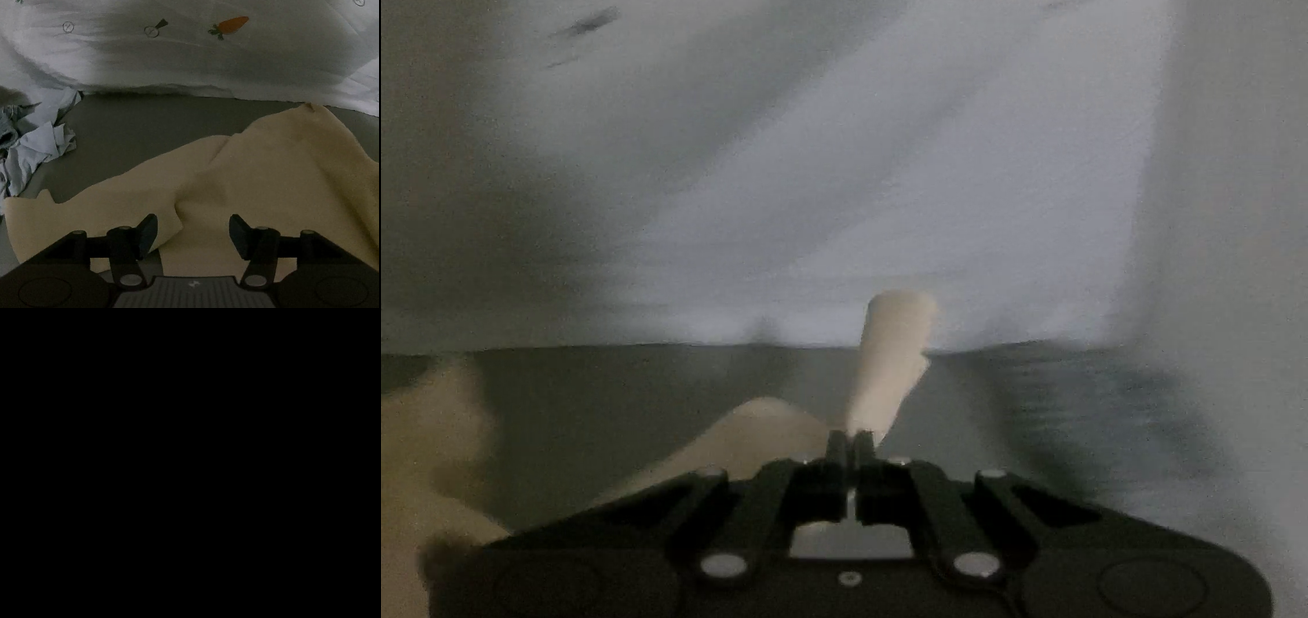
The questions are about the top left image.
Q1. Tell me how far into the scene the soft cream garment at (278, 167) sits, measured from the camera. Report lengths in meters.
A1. 0.270 meters

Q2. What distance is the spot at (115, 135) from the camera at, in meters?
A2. 0.326 meters

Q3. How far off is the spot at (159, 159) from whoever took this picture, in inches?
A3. 11.1 inches

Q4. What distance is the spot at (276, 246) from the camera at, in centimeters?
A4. 8.1 centimeters

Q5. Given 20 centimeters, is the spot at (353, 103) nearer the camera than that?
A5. No

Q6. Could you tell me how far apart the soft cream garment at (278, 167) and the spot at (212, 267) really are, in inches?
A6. 6.3 inches

